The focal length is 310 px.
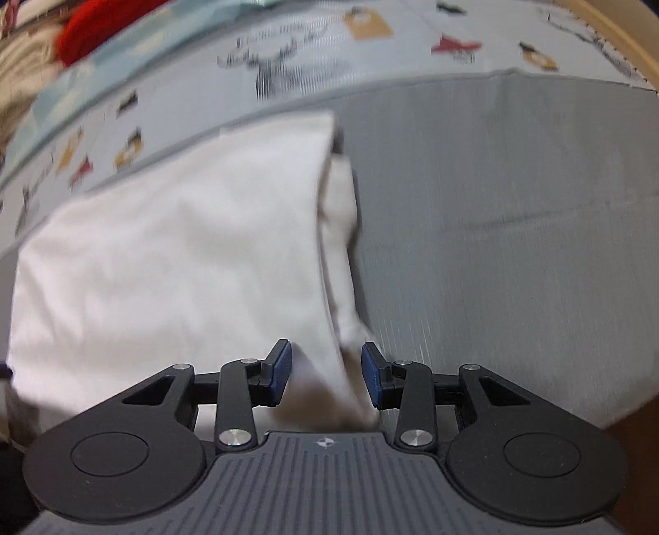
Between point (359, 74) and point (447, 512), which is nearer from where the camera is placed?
point (447, 512)

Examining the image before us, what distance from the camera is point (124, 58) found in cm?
50.0

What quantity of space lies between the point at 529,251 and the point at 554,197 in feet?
0.217

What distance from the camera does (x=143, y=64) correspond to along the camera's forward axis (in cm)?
48.2

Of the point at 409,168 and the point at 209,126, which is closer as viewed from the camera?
the point at 409,168

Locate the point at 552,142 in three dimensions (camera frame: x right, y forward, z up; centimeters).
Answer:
(22.6, 22.6, 13.5)

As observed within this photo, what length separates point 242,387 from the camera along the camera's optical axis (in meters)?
0.080

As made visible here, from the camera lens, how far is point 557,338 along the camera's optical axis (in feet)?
0.565

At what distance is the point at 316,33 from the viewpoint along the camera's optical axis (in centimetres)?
36.7

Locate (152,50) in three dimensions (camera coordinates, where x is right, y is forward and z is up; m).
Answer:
(-0.400, 0.481, 0.522)

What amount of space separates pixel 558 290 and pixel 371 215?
0.159m

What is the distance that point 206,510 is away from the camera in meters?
0.037

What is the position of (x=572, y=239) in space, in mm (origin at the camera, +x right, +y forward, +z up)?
(201, 192, 30)

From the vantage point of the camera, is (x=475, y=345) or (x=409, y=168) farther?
(x=409, y=168)

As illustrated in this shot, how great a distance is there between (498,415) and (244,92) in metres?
0.413

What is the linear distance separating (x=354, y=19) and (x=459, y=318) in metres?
0.481

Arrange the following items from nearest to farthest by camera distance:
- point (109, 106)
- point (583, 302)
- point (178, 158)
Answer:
1. point (583, 302)
2. point (178, 158)
3. point (109, 106)

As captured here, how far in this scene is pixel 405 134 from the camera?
0.849 ft

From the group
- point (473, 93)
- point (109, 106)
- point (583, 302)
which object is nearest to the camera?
point (583, 302)

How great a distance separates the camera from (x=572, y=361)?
16.3 cm

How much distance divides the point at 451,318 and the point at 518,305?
53mm

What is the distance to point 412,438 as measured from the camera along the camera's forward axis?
57mm

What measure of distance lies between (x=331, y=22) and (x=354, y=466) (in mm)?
557
